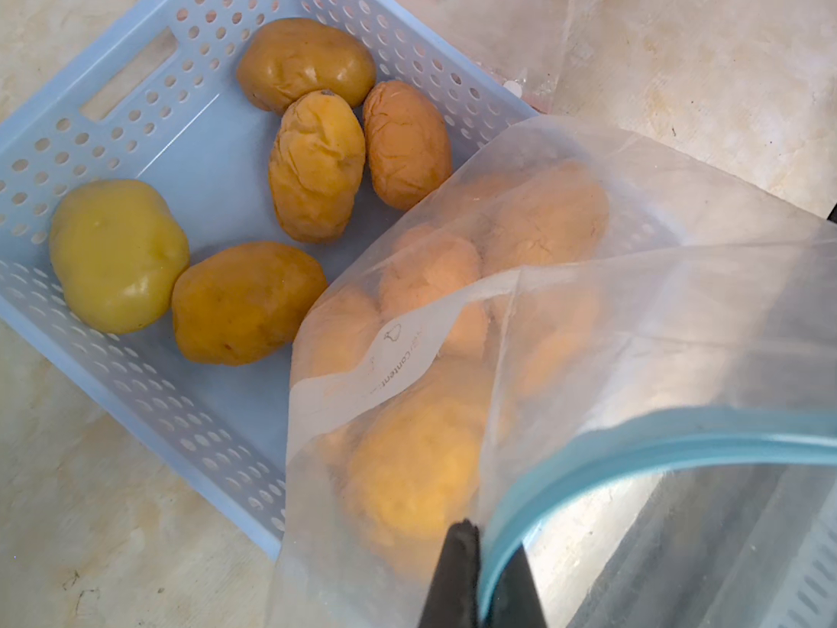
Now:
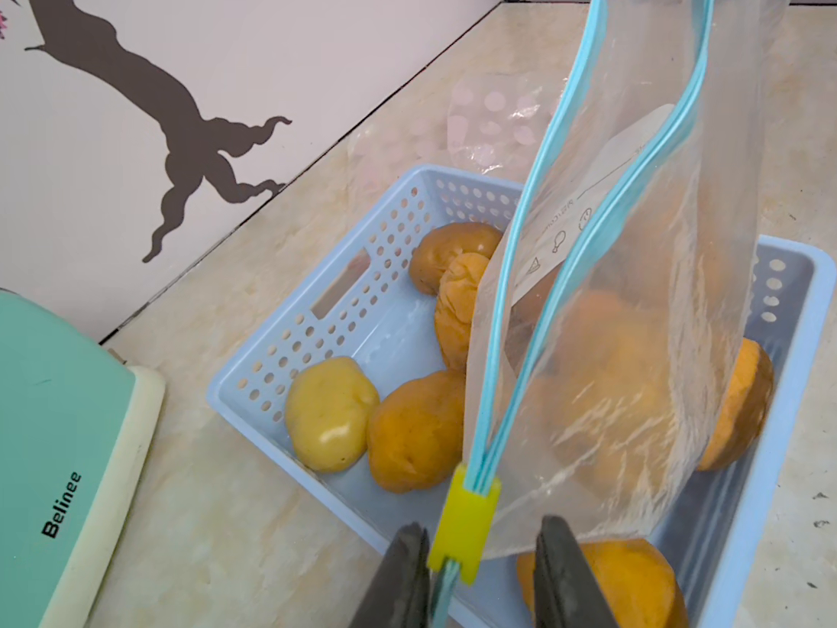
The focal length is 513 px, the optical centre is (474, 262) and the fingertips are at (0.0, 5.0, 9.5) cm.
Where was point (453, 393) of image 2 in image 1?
[287, 283]
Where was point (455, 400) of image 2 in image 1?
[289, 295]
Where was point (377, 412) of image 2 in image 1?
[185, 282]
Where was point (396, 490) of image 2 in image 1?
[207, 365]
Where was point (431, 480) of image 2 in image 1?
[249, 362]
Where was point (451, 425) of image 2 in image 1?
[281, 322]
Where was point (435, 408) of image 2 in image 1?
[262, 299]
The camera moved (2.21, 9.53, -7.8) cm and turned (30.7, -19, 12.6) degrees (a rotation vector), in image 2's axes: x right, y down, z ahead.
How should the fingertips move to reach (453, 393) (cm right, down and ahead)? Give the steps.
In image 1: (287, 283)
Lens distortion: small
Corrected for the turn = (287, 283) rotated by (-30.7, 19, -12.6) degrees = (493, 613)
Parallax in y = 613 - 393 = 220 px
Pixels from centre = 613 - 262 = 351 px
Depth = (focal length * move down - pixels from centre * move ahead) / parallax = (513 * 9.53 - 351 * (-7.8)) / 220 = (4888.89 - (-2737.8)) / 220 = 7626.69 / 220 = 34.7 cm
Right of the camera: about -1.4 cm
Down from the camera: about 8.3 cm
Offset = (right, down, depth) - fingertips = (-1.4, 8.3, 34.7) - (0.0, 5.0, 9.5) = (-1.4, 3.3, 25.2) cm
If I closed now, would that point be between the fingertips? no
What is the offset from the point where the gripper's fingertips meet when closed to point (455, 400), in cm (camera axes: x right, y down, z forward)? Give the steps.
In image 1: (289, 295)
Lens distortion: small
Corrected for the turn = (289, 295) rotated by (-30.7, 19, -12.6) degrees = (497, 630)
Parallax in y = 630 - 400 = 230 px
Pixels from centre = 630 - 262 = 368 px
Depth = (focal length * move down - pixels from centre * move ahead) / parallax = (513 * 9.53 - 368 * (-7.8)) / 230 = (4888.89 - (-2870.4)) / 230 = 7759.29 / 230 = 33.7 cm
Right of the camera: about -1.2 cm
Down from the camera: about 8.5 cm
Offset = (right, down, depth) - fingertips = (-1.2, 8.5, 33.7) - (0.0, 5.0, 9.5) = (-1.2, 3.5, 24.2) cm
If I closed now, would that point be between the fingertips? no
